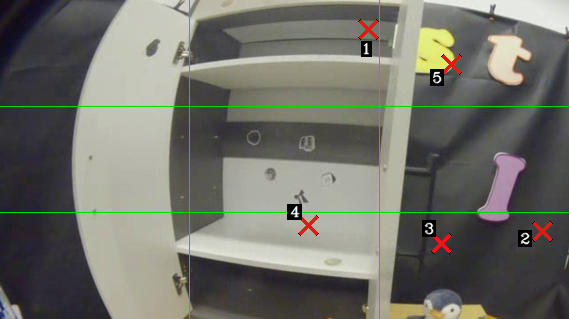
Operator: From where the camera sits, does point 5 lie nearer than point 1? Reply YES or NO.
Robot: NO
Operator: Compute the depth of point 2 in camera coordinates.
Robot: The camera's distance to point 2 comes out to 75.3 cm.
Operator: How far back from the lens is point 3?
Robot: Point 3 is at a depth of 95.8 cm.
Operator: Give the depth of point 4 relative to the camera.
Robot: The depth of point 4 is 82.9 cm.
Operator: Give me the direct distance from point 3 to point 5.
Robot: The vector from point 3 to point 5 has a length of 82.5 cm.
